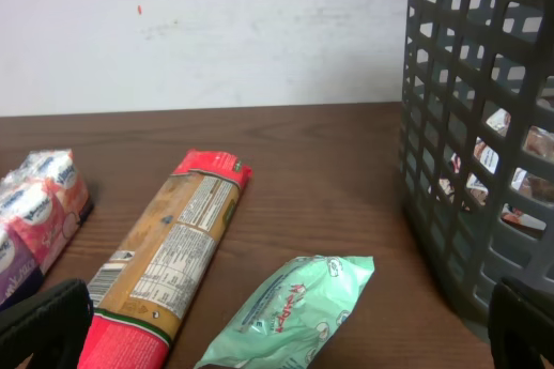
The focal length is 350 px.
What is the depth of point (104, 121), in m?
0.602
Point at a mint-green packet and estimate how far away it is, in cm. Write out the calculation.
Pixel: (295, 310)
Opposite edges: (257, 290), (322, 345)
Size in pixels = √((322 − 257)² + (345 − 290)²) = 85 px
Physical size ≈ 5.5 cm
Depth = focal length × physical size ÷ size in pixels = 350 × 5.5 ÷ 85 = 22.6 cm
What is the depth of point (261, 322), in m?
0.217
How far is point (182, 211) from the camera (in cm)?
33.7
